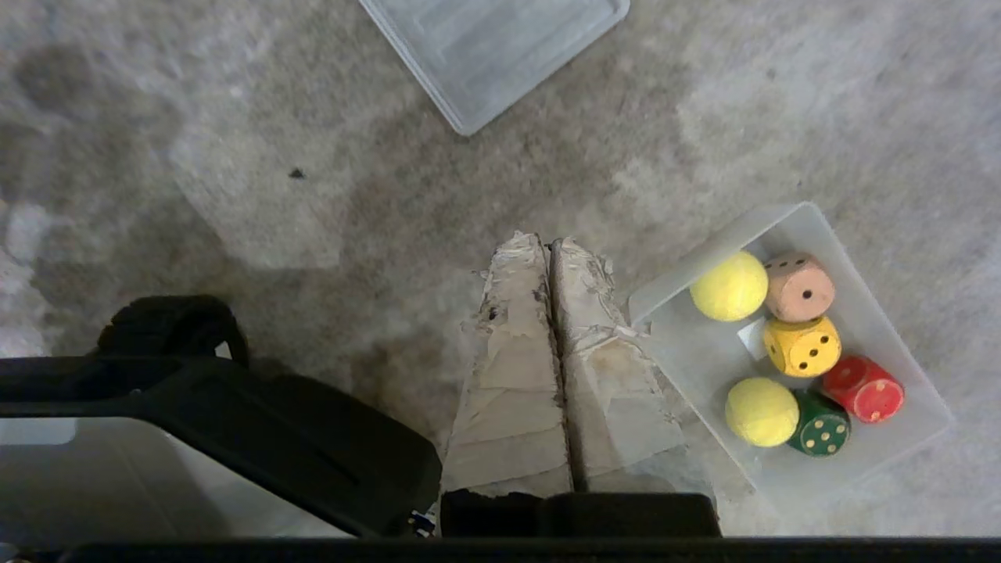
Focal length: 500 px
Input: How do I get the dice at (802, 346) to the location of the balls at (730, 287)? Answer in camera directions: left/right, up/down, forward/back.
(1) 7 centimeters right; 5 centimeters down; 2 centimeters back
(2) 7 centimeters left; 5 centimeters down; 2 centimeters back
(3) 7 centimeters left; 5 centimeters up; 2 centimeters back
(4) 7 centimeters right; 5 centimeters up; 2 centimeters back
Output: 3
Input: With the balls as the reference, is the box at (877, 454) down or up on screen?
(1) up
(2) down
Output: 2
Input: If the fingers spread to 15 centimeters, is the balls too wide for them?
(1) Yes
(2) No
Output: 2
